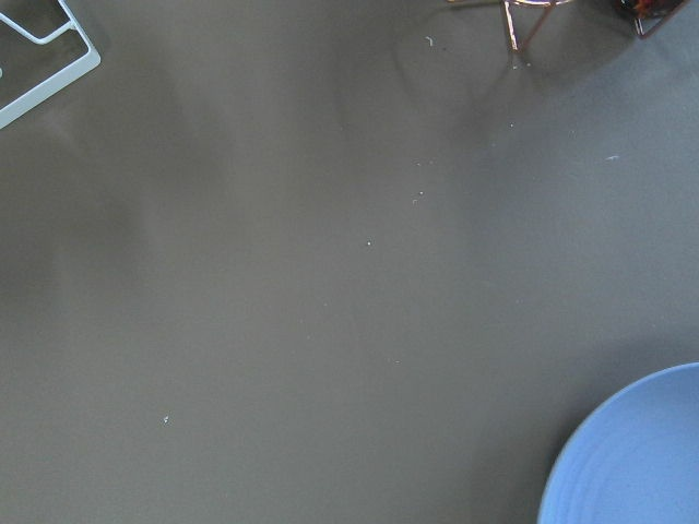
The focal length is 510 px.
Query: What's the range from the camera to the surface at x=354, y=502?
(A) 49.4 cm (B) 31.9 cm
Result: B
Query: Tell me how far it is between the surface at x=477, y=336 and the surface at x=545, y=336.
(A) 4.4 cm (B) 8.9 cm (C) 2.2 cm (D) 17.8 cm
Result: A
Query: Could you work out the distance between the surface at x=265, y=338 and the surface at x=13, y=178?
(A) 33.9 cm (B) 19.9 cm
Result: B
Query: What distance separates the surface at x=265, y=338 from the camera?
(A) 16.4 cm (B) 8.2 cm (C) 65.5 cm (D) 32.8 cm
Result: D
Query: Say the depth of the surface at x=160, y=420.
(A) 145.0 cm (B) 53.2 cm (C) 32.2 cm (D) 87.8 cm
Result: C
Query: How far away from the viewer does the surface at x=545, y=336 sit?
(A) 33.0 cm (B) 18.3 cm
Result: A
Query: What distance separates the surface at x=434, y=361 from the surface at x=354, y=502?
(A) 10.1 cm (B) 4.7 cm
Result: A
